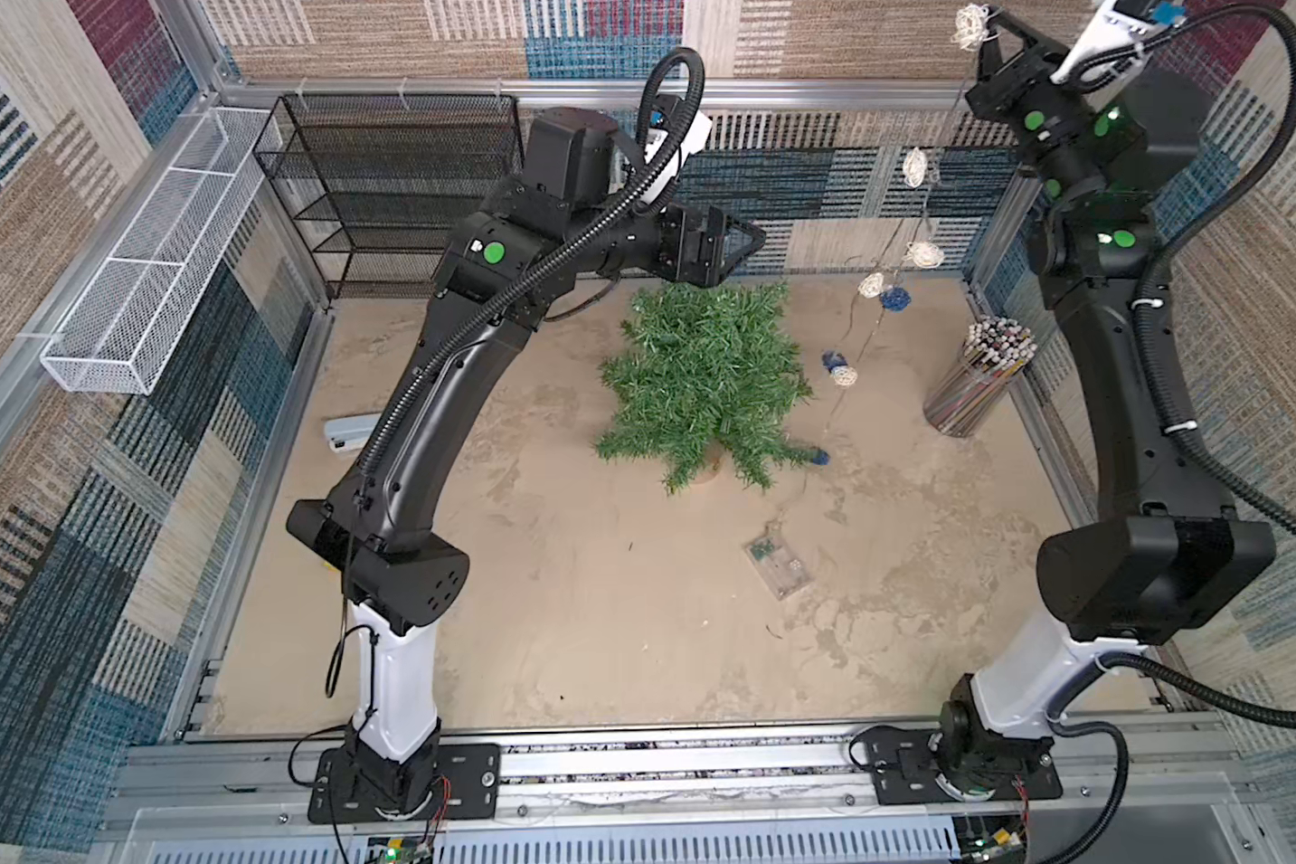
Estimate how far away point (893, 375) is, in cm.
111.3
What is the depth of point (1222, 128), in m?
0.754
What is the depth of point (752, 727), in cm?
81.2
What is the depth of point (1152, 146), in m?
0.475
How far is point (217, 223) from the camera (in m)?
0.782
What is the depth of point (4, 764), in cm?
62.6
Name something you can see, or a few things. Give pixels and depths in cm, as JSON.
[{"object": "clear battery box", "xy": [770, 552], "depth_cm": 90.7}, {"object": "small green christmas tree", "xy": [690, 389], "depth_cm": 71.5}, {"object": "black mesh shelf rack", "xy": [370, 184], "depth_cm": 110.3}]
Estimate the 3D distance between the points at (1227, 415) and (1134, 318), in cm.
40.2
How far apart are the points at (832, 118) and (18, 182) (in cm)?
98.6
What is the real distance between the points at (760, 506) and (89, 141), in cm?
91.0
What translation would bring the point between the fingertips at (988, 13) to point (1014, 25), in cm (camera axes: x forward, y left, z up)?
-2.7, -0.9, -2.4
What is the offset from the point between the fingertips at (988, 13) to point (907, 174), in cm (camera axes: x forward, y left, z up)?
5.1, 5.3, -13.5
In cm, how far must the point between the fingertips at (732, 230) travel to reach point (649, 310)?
16.1
